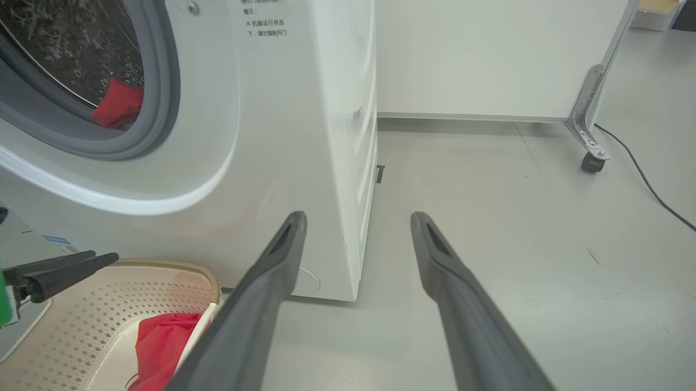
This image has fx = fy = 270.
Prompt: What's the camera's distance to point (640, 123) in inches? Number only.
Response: 31

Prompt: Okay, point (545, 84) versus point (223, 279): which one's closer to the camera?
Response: point (223, 279)

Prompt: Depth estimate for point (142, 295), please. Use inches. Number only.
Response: 16

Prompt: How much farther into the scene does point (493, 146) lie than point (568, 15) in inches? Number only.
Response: 8

